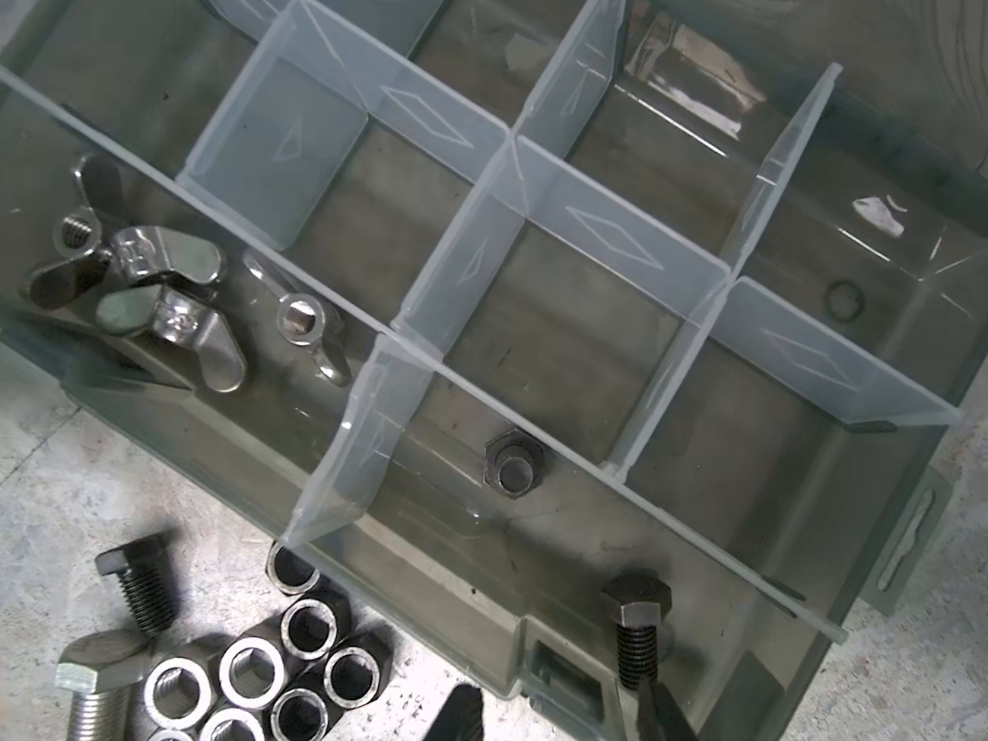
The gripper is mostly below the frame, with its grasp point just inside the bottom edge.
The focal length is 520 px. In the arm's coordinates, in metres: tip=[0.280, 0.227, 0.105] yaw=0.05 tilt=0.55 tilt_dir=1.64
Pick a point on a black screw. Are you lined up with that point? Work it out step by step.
Black screw: at (635, 622)
Spot straight below the gripper: (551, 585)
Error right in the picture ≈ 0.028 m
Error up in the picture ≈ -0.006 m
Picture right, in the arm's axes = (cos(yaw), sin(yaw)) = (cos(0.05), sin(0.05)) = (0.999, 0.050)
Picture up, in the arm's axes = (-sin(yaw), cos(yaw)) = (-0.050, 0.999)
Move = error right · picture right + error up · picture up = 0.028 · (0.999, 0.050) + (-0.006) · (-0.050, 0.999) = (0.028, -0.005) m
Goal = tip + move = (0.280, 0.227) + (0.028, -0.005) = (0.308, 0.222) m
Distance to move = √(0.028² + (-0.005)²) = 0.028 m
Lined up (within 0.02 m)? 0.028 ≥ 0.02, so no
